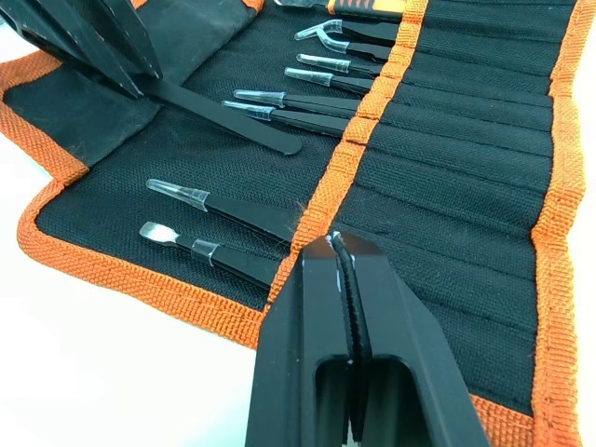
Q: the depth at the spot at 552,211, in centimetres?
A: 10.7 centimetres.
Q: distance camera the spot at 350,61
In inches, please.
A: 6.4 inches.
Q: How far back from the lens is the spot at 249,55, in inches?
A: 6.9 inches.
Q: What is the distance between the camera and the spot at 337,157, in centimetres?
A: 12.9 centimetres.
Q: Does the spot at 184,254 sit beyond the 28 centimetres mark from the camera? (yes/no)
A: No.
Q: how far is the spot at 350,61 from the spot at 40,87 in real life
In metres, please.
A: 0.136 metres.
